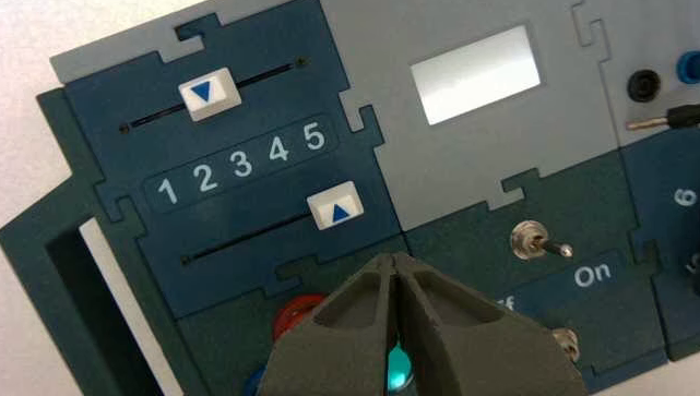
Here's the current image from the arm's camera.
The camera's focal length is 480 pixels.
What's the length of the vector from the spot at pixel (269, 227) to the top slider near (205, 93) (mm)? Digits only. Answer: 57
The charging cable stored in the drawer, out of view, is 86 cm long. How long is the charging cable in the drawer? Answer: The charging cable is 86 cm long.
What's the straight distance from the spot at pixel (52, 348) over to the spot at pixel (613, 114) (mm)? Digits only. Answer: 323
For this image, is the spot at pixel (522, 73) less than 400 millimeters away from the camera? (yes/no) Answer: yes
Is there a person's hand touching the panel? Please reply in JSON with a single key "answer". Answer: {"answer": "no"}
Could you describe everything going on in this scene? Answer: A dark gripper reaches in from the bottom edge over a panel made of interlocking blue, grey and dark green pieces. The panel has two white sliding knobs with blue triangles, a row of printed numbers, a blank light rectangle and metal toggle switches. It rests on a pale surface, and parts of something red and something glowing teal show near the gripper.
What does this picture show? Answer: It shows a close view of a puzzle-like control panel with sliders and toggle switches, with a dark gripper in front of it.
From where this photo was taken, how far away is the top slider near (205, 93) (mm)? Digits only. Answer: 163
